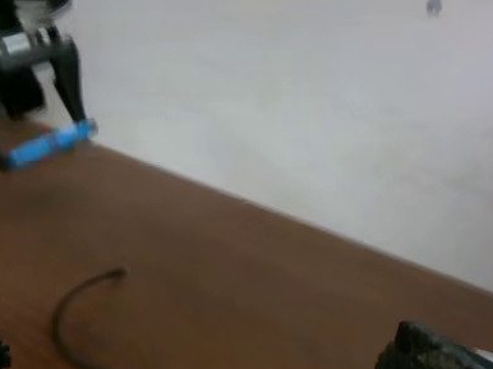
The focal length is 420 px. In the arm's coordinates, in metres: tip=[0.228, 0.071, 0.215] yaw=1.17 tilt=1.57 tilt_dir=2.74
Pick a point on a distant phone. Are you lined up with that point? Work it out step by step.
Distant phone: at (47, 148)
Spot straight below the gripper: below the picture
Offset right in the picture ≈ -0.112 m
Offset up in the picture ≈ 0.241 m
Picture right, in the arm's axes = (cos(yaw), sin(yaw)) = (cos(1.17), sin(1.17)) = (0.390, 0.921)
Picture up, in the arm's axes = (-sin(yaw), cos(yaw)) = (-0.921, 0.390)
Move = offset right · picture right + offset up · picture up = -0.112 · (0.390, 0.921) + 0.241 · (-0.921, 0.390) = (-0.266, -0.009) m
Target = tip + move = (0.228, 0.071) + (-0.266, -0.009) = (-0.038, 0.062) m
Distance to move = √((-0.266)² + (-0.009)²) = 0.266 m
Lined up (within 0.02 m)? 0.266 ≥ 0.02, so no
